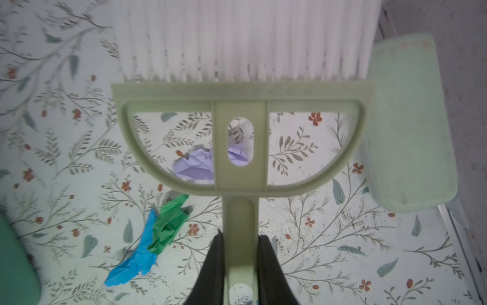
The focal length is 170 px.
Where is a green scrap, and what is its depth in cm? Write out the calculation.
Position in the image: (171, 218)
Endpoints: (158, 216), (179, 229)
Apparent size = √((179 − 158)² + (229 − 216)²) = 25 px
Actual size ≈ 3.2 cm
Distance from the camera = focal length × actual size / apparent size = 170 × 3.2 / 25 = 21.8 cm
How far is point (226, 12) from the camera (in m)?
0.071
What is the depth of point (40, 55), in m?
0.232
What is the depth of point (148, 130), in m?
0.227
